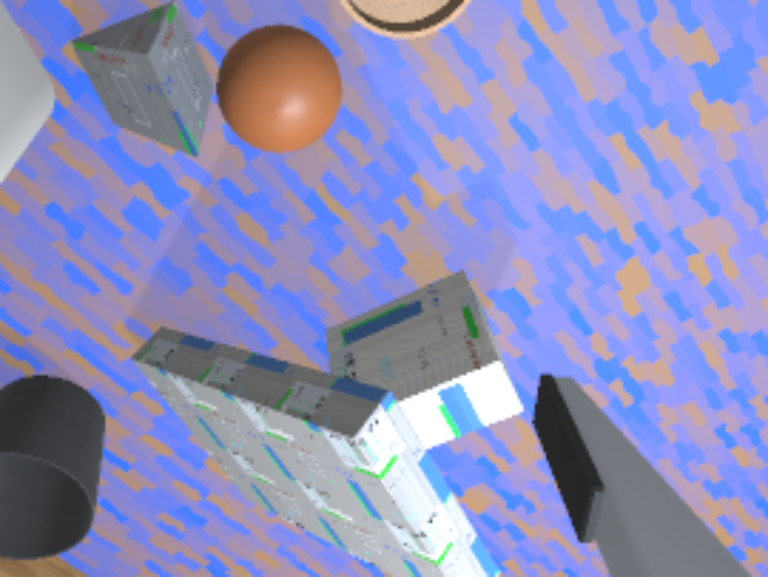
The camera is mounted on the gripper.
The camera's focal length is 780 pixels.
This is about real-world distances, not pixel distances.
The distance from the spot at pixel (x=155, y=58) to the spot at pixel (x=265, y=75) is 6 cm.
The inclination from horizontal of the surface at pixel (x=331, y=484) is 45 deg.
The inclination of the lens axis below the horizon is 56 deg.
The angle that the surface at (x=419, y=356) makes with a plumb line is 0 deg.
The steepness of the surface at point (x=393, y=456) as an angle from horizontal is 45 deg.
